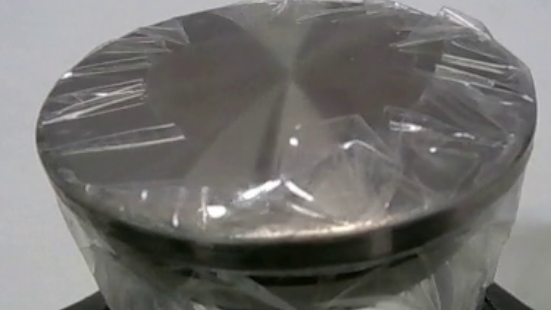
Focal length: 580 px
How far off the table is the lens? It's 305 mm up.
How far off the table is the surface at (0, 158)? It's 0 mm up.
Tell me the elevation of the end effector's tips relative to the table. I'd estimate 175 mm.
